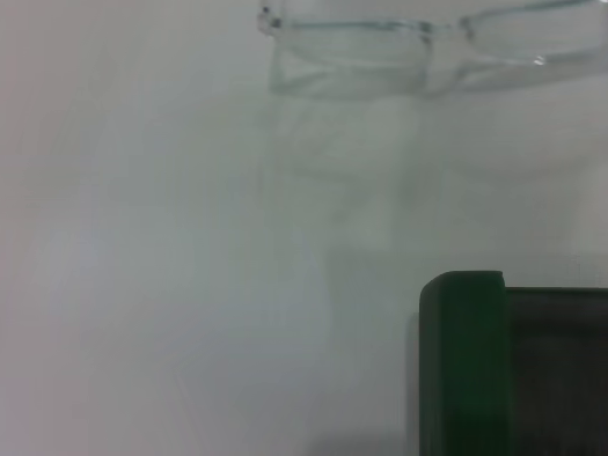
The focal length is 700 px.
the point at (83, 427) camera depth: 32 centimeters
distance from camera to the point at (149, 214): 33 centimeters
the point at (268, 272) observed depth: 31 centimeters
